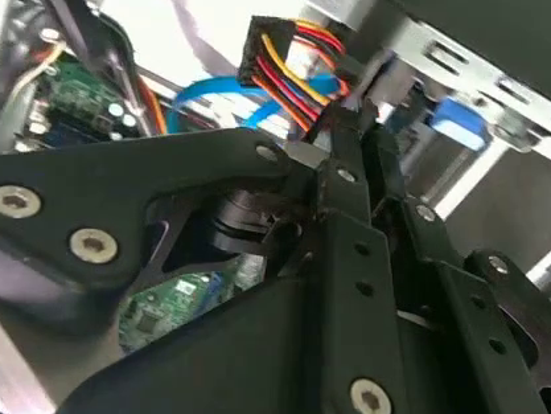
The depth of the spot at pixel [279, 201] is 4.5 inches.
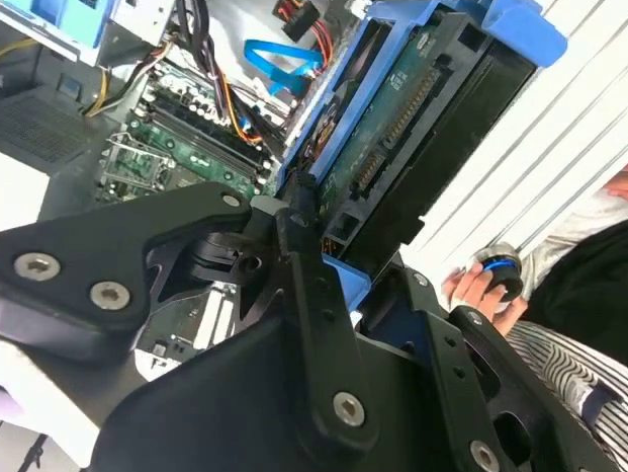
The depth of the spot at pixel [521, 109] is 18.1 inches.
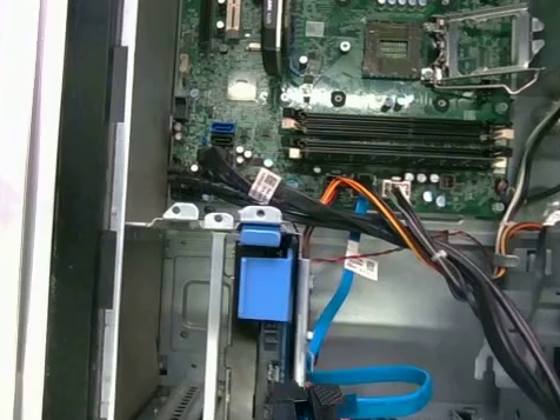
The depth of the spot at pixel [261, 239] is 7.6 inches.
